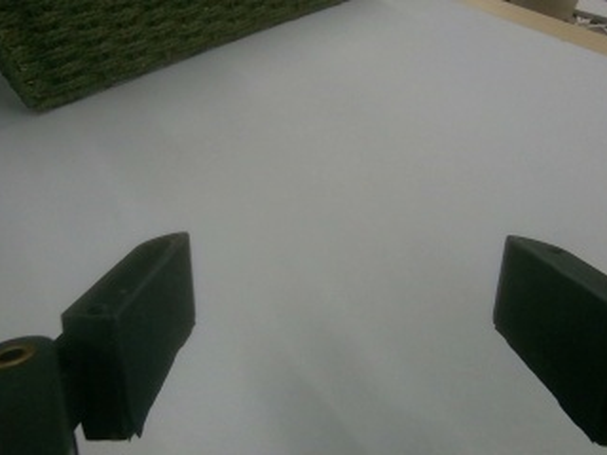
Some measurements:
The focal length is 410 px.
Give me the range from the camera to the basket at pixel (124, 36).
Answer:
Approximately 32.9cm
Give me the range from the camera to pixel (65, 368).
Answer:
Approximately 6.6cm
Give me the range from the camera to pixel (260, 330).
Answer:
Approximately 19.5cm
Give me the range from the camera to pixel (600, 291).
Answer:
Approximately 7.2cm
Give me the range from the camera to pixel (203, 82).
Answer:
Approximately 34.3cm
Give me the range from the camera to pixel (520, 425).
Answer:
Approximately 16.5cm
